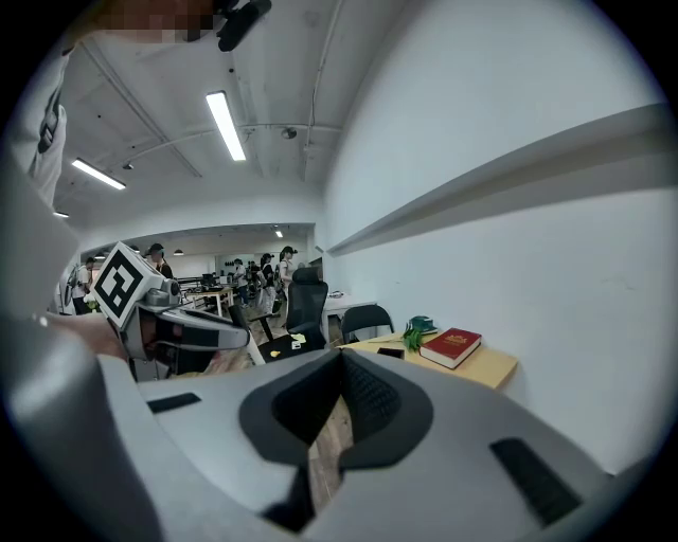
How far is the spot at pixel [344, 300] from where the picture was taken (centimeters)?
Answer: Roughly 181.3 centimeters.
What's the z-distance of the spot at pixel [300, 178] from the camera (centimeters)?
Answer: Roughly 339.8 centimeters from the viewpoint.
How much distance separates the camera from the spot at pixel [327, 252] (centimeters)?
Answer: It's about 344.3 centimeters away.
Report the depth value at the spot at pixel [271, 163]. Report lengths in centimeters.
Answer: The depth is 282.3 centimeters.
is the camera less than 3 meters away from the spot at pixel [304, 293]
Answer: Yes
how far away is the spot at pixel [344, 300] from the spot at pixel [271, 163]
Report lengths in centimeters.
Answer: They're about 316.3 centimeters apart.
